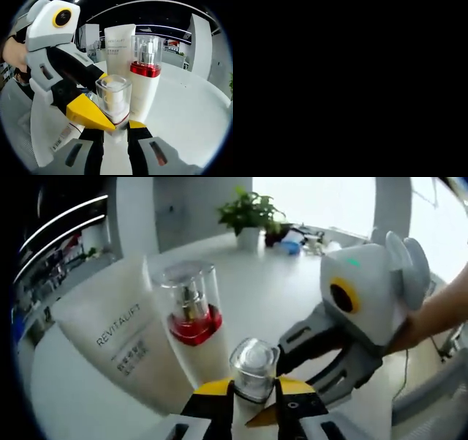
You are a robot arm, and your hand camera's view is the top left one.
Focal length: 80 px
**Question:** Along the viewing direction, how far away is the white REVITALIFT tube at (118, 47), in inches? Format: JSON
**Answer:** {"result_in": 4.2}

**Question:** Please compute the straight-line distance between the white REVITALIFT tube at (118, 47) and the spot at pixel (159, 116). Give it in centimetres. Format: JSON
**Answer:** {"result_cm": 18.2}

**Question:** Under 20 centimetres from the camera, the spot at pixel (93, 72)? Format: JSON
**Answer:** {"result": true}

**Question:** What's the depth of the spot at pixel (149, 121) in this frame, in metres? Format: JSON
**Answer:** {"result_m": 0.155}

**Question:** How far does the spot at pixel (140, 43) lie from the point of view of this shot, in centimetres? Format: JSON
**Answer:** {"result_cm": 8.2}

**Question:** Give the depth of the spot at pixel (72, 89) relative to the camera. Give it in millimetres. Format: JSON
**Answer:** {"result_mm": 58}

